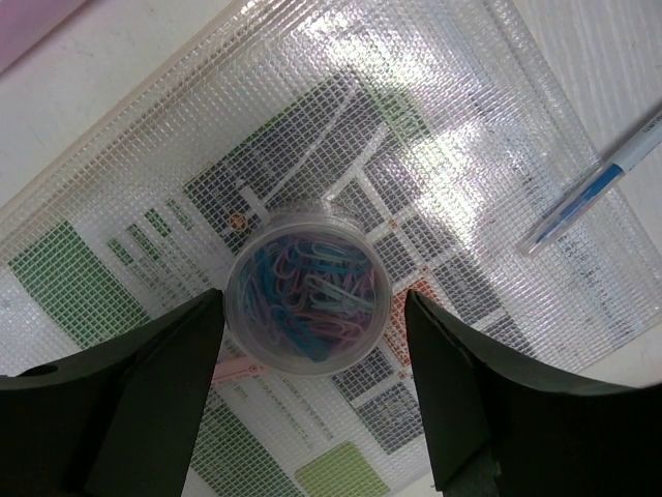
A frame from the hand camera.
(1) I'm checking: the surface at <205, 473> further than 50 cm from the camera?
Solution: Nope.
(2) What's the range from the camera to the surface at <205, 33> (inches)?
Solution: Approx. 6.6 in.
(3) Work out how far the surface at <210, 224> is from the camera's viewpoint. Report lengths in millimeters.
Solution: Approx. 186 mm.
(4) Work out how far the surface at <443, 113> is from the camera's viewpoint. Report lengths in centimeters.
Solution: Approx. 17.6 cm.
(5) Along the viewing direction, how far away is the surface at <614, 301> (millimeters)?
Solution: Approx. 199 mm.
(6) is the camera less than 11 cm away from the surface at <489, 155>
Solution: Nope.
